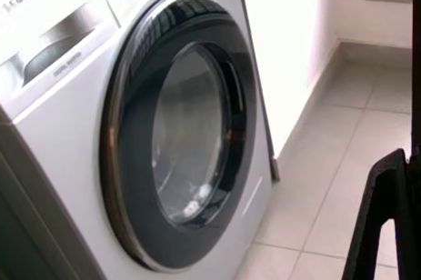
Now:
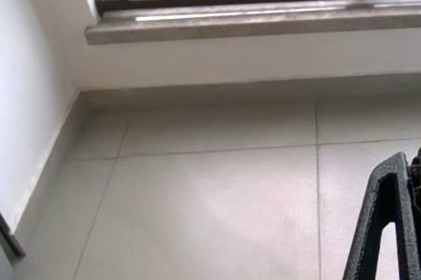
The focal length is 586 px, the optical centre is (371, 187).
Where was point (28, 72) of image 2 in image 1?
[312, 15]
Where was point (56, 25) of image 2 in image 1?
out of view
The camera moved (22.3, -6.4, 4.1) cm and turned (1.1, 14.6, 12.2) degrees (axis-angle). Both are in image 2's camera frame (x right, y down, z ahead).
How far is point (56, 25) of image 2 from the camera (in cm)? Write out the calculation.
Match in image 1: out of view, so can't triangulate
Depth ~ 168.6 cm
